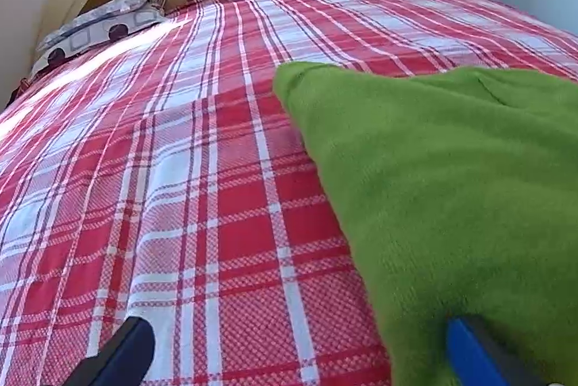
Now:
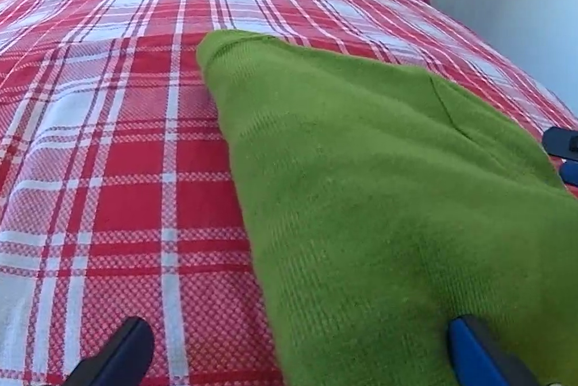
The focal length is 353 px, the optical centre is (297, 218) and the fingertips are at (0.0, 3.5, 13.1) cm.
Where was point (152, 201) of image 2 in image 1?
[264, 229]
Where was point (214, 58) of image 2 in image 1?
[289, 92]
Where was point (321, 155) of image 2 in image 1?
[397, 161]
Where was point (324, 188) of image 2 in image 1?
[404, 186]
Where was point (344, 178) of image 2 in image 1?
[424, 178]
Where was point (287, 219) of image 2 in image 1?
[379, 217]
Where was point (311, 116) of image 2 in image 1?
[383, 131]
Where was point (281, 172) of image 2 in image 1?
[369, 184]
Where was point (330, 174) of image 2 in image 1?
[408, 174]
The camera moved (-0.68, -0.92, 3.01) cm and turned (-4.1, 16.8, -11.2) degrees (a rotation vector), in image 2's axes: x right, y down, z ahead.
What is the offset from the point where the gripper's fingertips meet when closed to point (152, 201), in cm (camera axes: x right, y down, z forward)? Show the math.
In image 1: (264, 229)
Lens distortion: small
With the camera's turn undone = (264, 229) rotated by (4.1, -16.8, 11.2) degrees = (155, 186)
Disparity in y = 186 - 201 = -15 px
Pixels from centre = 186 - 218 = -32 px
Depth = (focal length * move down - pixels from centre * move ahead) / disparity = (353 * (-0.92) - (-32) * 3.01) / (-15) = (-324.76 - (-96.32)) / (-15) = -228.44 / (-15) = 15.2 cm
Right of the camera: about -6.7 cm
Down from the camera: about -0.7 cm
Offset = (right, down, depth) - fingertips = (-6.7, -0.7, 15.2) - (0.0, 3.5, 13.1) = (-6.7, -4.2, 2.1) cm
Would the fingertips close on that exact spot? no
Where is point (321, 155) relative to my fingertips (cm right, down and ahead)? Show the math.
In image 1: (397, 161)
Lens distortion: too large to triangulate
Depth by eye: about 13.1 cm
Right of the camera = (x - centre x) * depth / focal length = (321 - 297) * 13.1 / 353 = 0.9 cm
Down from the camera = (y - centre y) * depth / focal length = (155 - 218) * 13.1 / 353 = -2.3 cm
Offset = (right, down, depth) - fingertips = (0.9, -2.3, 13.1) - (0.0, 3.5, 13.1) = (0.9, -5.8, 0.0) cm
Would the fingertips close on that exact spot? no
